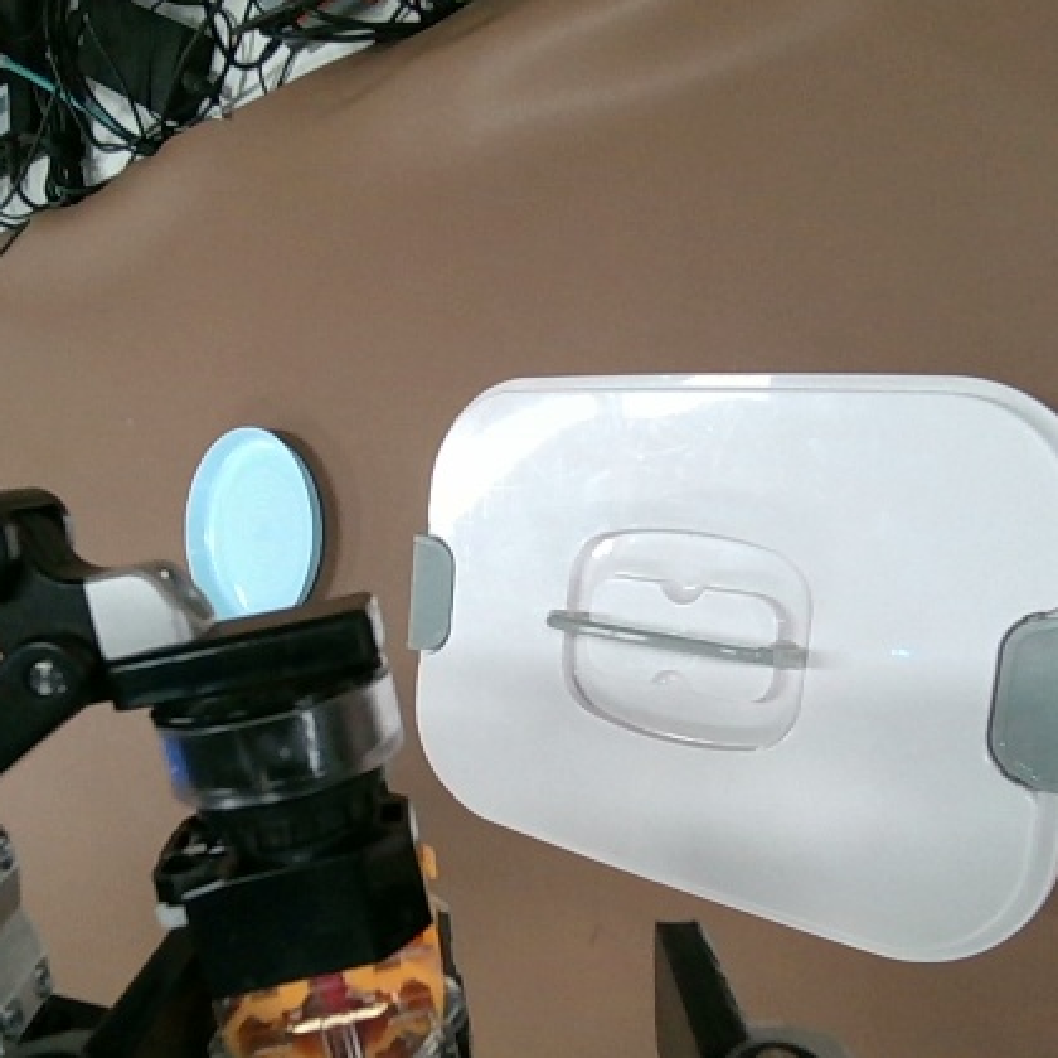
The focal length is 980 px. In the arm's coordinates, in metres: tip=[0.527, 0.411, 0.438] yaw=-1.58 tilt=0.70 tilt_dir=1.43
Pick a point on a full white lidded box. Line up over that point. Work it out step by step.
Full white lidded box: pixel (772, 704)
Where the gripper would land: (435, 958)
Gap right in the image ≈ -0.068 m, ignoring height (the point only appears right of the landing spot because of the viewpoint)
Gap up in the image ≈ 0.006 m
Image right, in the arm's axes = (cos(yaw), sin(yaw)) = (cos(-1.58), sin(-1.58)) = (-0.009, -1.000)
Image up, in the arm's axes = (-sin(yaw), cos(yaw)) = (1.000, -0.009)
Move = gap right × image right + gap up × image up = -0.068 × (-0.009, -1.000) + 0.006 × (1.000, -0.009) = (0.007, 0.068) m
Goal = tip + move = (0.527, 0.411) + (0.007, 0.068) = (0.534, 0.479) m
Length of the move = √(0.007² + 0.068²) = 0.068 m
Lined up to begin with (within 0.02 m)? 0.068 ≥ 0.02, so no
